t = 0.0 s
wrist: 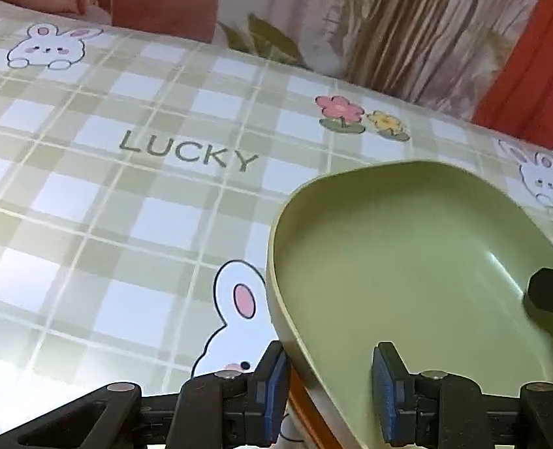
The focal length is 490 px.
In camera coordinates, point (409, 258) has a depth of 8 in.
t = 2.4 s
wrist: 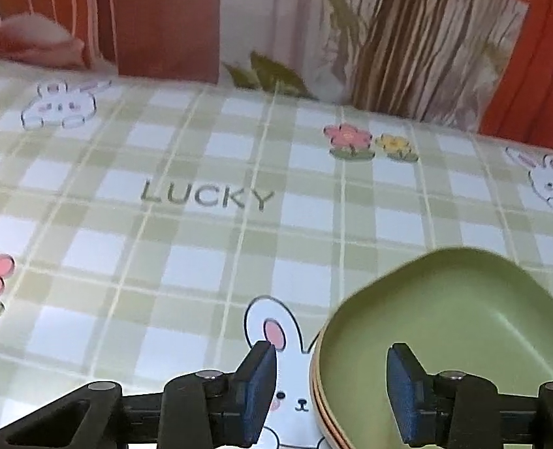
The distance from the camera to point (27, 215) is 12 in.
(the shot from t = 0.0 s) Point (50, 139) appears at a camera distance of 12 in.
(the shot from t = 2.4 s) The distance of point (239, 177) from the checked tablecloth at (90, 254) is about 5 in.
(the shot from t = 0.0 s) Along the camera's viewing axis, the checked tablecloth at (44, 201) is 11 in out.
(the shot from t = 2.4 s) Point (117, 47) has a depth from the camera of 19 in.
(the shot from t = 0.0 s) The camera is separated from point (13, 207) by 10 in.
